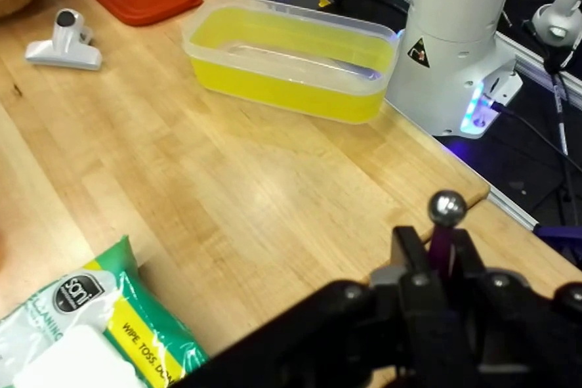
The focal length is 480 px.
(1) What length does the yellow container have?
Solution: approx. 9.1 inches
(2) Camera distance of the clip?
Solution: approx. 22.4 inches
